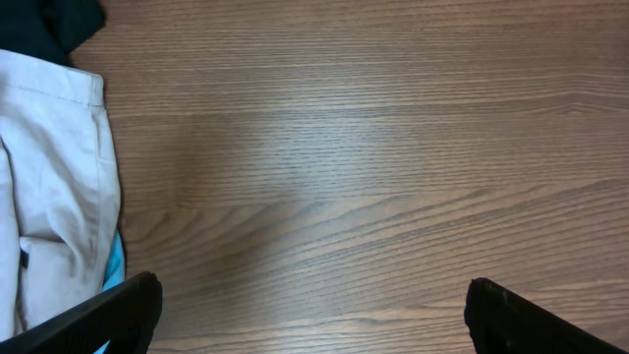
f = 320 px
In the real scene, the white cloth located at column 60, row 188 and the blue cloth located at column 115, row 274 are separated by 3.5in, point to point.
